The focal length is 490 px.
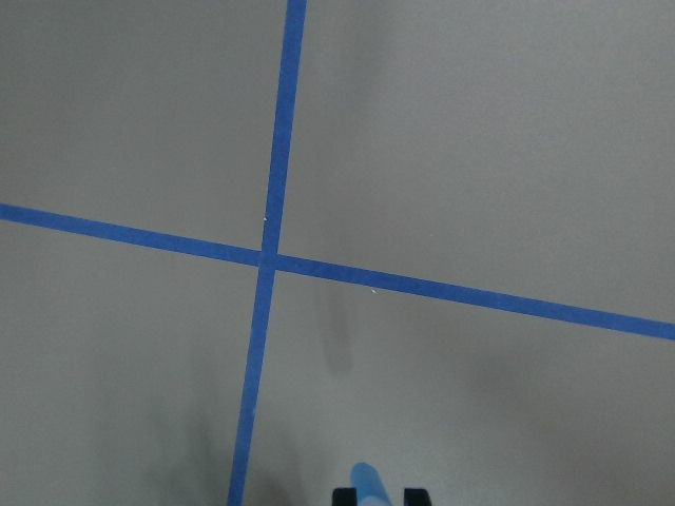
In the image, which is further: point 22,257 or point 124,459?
point 124,459

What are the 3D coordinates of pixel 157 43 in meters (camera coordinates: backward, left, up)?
(-0.265, 0.098, 0.113)

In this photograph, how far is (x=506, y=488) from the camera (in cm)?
31.7

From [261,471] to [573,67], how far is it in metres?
0.309

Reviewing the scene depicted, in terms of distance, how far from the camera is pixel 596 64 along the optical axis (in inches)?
9.89

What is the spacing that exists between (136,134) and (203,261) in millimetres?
82

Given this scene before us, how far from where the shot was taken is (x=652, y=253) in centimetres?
27.3

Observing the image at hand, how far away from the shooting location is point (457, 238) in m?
0.279

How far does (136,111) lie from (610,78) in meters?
0.257

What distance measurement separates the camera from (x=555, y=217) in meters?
0.272

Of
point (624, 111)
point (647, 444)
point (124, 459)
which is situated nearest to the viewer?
point (624, 111)

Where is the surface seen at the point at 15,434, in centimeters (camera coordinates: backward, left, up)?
(-33.6, 22.4, -12.7)

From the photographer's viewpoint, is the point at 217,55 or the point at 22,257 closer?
the point at 217,55

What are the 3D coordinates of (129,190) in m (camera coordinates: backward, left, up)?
(-0.287, 0.123, 0.036)

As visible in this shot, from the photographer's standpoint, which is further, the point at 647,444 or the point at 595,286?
the point at 647,444

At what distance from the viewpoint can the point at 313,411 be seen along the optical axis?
31.4 cm

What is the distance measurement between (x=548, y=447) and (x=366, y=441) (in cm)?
11.5

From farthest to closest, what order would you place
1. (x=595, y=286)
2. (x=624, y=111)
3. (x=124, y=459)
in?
(x=124, y=459) → (x=595, y=286) → (x=624, y=111)

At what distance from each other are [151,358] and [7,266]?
10.6 centimetres

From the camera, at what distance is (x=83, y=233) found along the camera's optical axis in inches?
11.63

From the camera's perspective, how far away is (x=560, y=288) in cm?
28.1

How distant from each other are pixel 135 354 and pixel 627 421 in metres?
0.311

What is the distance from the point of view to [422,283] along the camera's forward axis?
287mm
